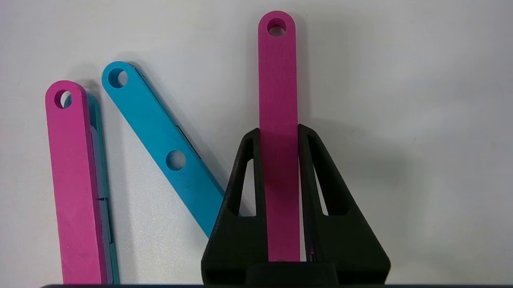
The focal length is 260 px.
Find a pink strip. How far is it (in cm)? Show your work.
Pixel: (277, 79)
Edges: (260, 136), (297, 135)
Size in pixels = √((297 - 260)² + (136 - 135)²) = 37 px
Real size ≈ 1.7 cm
Depth = focal length × real size / size in pixels = 260 × 1.7 / 37 = 11.9 cm
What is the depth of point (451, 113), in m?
0.123
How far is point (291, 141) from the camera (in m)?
0.121
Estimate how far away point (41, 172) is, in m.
0.139
